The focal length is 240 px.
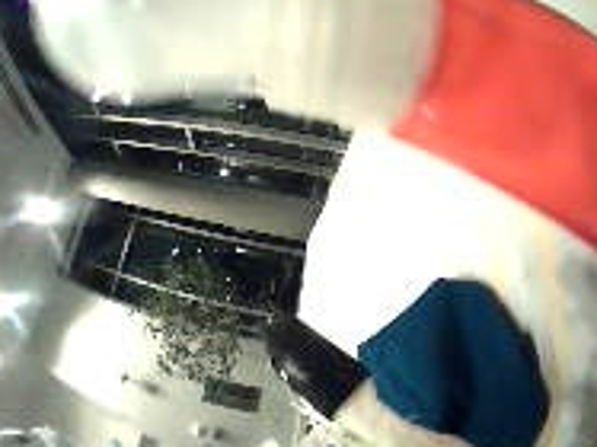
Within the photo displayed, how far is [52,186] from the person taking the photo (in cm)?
259.6

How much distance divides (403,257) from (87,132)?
4386 millimetres

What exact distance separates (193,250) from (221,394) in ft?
7.59

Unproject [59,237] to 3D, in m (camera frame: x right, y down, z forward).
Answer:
(-3.952, 0.369, 2.887)

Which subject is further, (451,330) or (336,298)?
(336,298)

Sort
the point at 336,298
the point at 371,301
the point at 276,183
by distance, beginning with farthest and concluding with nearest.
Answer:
the point at 276,183 > the point at 336,298 > the point at 371,301

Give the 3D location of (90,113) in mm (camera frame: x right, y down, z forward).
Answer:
(-2764, -1423, 2314)

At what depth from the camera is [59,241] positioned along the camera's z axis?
2.88 meters

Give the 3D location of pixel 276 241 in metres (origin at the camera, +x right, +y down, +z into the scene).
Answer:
(-0.368, 0.302, 4.069)

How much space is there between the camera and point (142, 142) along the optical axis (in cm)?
284.3

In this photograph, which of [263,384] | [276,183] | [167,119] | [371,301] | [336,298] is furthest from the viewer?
[276,183]

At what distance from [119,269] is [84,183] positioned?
155.2cm

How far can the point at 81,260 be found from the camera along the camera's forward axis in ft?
10.84

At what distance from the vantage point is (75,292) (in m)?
2.92

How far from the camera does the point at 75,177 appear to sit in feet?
9.27

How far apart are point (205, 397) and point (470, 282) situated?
3.61 meters

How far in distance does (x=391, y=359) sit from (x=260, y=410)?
11.530 ft

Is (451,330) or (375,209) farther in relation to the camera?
(375,209)

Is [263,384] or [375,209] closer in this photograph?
[375,209]

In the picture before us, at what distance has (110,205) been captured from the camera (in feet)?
12.13

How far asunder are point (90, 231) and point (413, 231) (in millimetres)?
5189

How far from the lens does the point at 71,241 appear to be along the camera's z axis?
3.20m

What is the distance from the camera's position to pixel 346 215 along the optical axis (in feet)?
3.01
